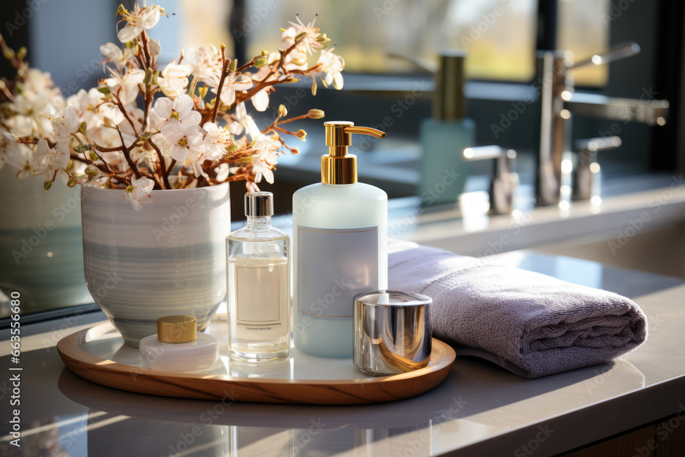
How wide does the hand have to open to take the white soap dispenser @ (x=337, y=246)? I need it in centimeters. roughly 7.7 cm
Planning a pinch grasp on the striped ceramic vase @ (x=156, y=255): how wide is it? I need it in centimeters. About 12.8 cm, judging by the image.
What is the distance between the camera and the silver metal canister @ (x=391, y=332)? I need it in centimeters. Looks like 83.5 cm.
